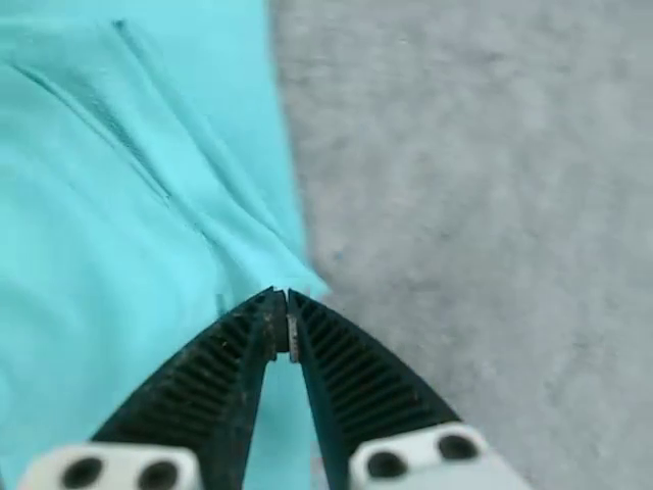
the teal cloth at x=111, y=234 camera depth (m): 0.145
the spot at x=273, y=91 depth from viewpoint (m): 0.150
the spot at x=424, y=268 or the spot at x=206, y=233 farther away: spot at x=424, y=268
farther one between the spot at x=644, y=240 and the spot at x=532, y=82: spot at x=644, y=240
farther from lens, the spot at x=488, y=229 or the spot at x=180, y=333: spot at x=488, y=229
